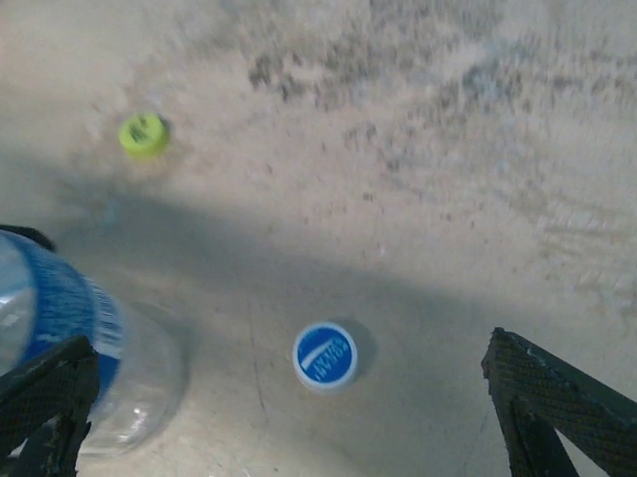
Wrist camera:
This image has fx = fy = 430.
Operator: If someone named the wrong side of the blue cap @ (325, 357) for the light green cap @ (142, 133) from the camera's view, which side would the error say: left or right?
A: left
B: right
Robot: B
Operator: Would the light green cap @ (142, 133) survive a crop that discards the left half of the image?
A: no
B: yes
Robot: A
